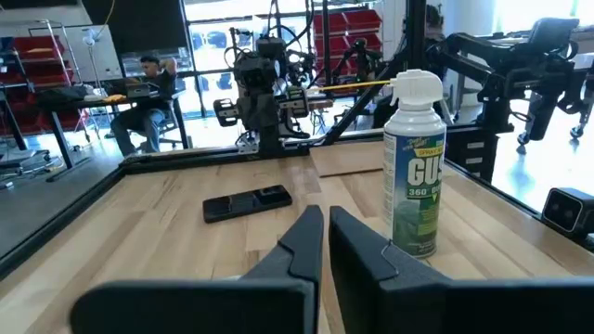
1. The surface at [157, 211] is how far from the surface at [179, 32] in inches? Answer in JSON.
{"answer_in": 115.5}
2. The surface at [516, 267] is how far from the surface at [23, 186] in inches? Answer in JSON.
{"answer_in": 170.8}
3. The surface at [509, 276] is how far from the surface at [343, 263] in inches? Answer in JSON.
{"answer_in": 12.7}
